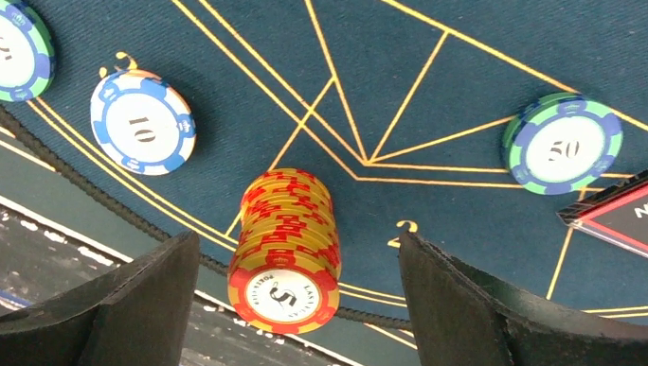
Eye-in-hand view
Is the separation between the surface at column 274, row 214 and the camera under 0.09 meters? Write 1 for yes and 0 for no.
0
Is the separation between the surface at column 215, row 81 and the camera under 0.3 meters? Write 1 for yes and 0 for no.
1
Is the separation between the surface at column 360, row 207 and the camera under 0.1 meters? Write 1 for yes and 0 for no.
0
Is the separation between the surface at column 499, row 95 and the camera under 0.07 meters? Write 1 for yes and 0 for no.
0
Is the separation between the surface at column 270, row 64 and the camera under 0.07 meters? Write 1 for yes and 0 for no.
0
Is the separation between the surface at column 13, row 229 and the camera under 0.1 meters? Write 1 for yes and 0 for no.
0
